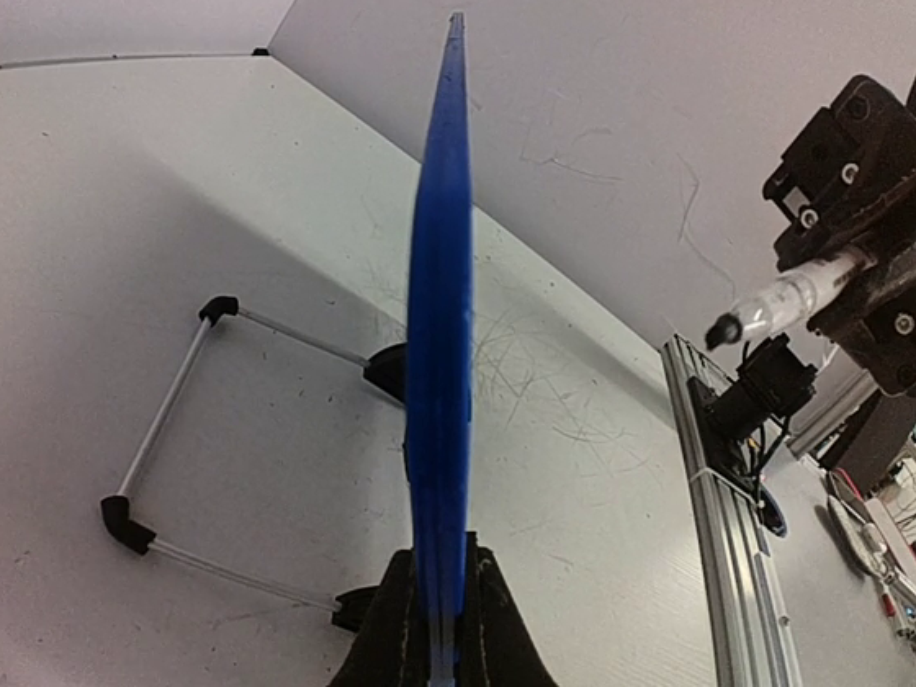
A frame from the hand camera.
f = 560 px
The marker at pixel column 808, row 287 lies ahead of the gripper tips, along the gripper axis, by 1.7 cm.
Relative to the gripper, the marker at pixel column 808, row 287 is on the right.
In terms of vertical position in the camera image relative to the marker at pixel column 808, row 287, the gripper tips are further down.
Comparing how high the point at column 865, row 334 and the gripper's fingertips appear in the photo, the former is higher.
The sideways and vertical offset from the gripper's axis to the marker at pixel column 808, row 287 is 6.6 cm right and 4.9 cm up.
